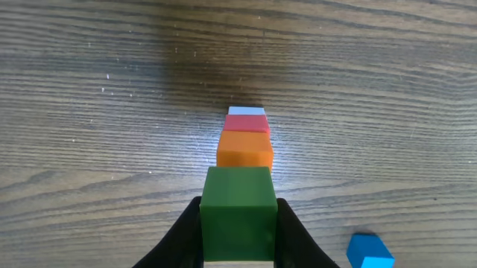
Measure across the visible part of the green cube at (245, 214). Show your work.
Actual size ≈ 2.5 cm
Endpoints: (200, 214), (276, 214)
Apparent size = 276 - 200 = 76 px
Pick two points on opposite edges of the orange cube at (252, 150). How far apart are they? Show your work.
Actual size ≈ 2.7 cm
Endpoints: (218, 147), (273, 152)
Apparent size = sqrt((273 - 218)^2 + (152 - 147)^2) = 55 px
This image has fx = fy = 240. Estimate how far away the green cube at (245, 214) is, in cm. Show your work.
Distance = focal length * actual size / apparent size = 240 * 2.5 / 76 = 7.9 cm
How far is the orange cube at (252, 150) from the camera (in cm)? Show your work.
Distance = focal length * actual size / apparent size = 240 * 2.7 / 55 = 11.8 cm
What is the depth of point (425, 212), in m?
0.215
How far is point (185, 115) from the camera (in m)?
0.184
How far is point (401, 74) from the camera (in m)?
0.173
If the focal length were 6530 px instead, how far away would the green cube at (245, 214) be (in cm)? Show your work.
Distance = focal length * actual size / apparent size = 6530 * 2.5 / 76 = 214.8 cm
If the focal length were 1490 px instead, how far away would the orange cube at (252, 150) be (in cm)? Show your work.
Distance = focal length * actual size / apparent size = 1490 * 2.7 / 55 = 73.1 cm
